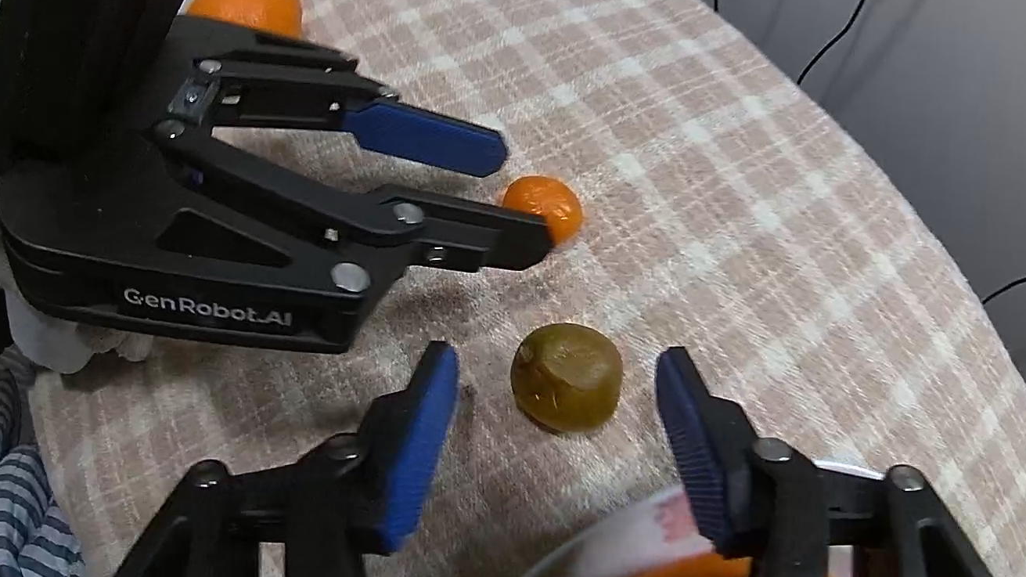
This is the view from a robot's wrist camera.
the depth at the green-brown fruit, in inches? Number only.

5.1

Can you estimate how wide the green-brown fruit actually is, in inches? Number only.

1.3

